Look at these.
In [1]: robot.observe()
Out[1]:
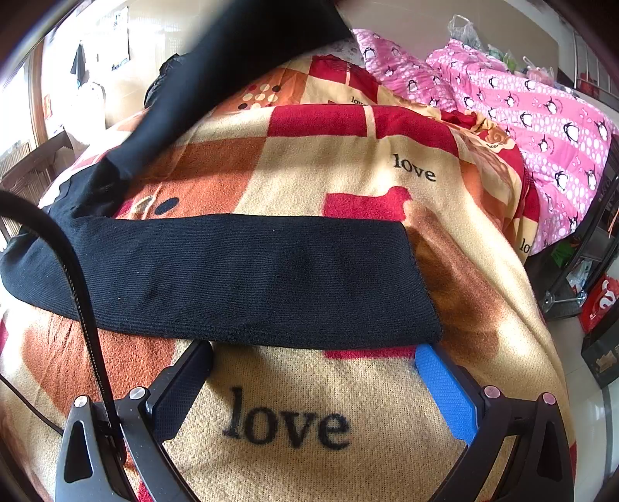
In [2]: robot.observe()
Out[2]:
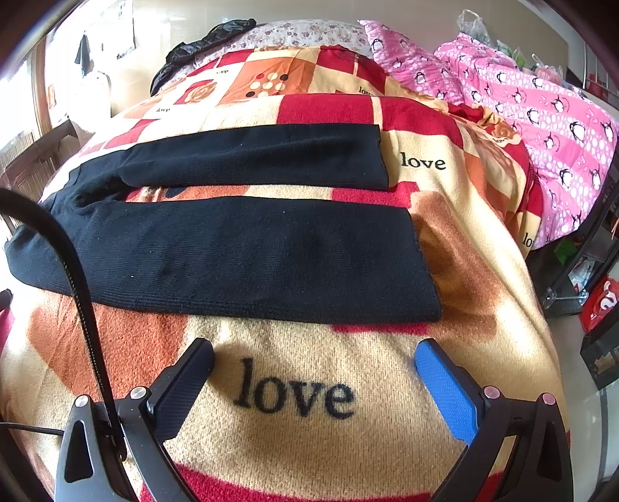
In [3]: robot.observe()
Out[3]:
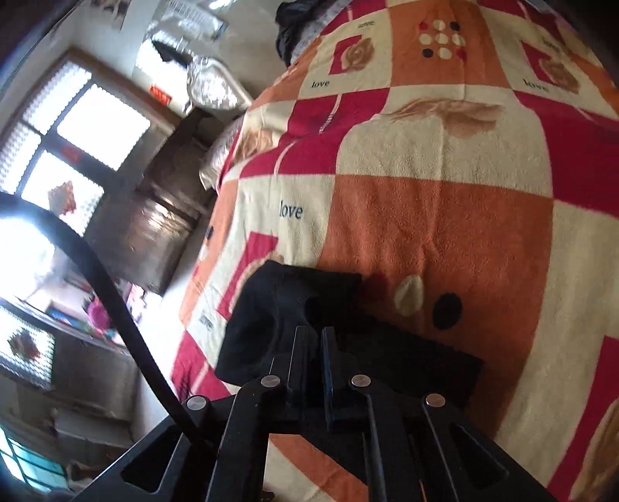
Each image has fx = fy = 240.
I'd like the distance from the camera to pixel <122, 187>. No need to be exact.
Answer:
I'd estimate 1.70 metres.
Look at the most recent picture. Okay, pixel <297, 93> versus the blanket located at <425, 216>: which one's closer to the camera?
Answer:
the blanket located at <425, 216>
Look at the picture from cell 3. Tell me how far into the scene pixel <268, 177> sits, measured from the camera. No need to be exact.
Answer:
That's 0.39 metres.
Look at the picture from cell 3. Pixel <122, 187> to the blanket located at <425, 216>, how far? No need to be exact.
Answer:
Straight line: 2.61 metres.
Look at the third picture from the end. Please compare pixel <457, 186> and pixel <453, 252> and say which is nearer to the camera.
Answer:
Pixel <453, 252>, I think.
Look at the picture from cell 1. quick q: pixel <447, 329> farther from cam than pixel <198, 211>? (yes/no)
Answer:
No
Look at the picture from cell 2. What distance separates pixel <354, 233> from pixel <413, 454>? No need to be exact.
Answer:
That's roughly 0.13 metres.
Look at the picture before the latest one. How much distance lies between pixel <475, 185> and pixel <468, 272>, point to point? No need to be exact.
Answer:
Estimated: 0.15 metres.
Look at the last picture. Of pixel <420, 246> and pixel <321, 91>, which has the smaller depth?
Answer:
Pixel <420, 246>, it seems.
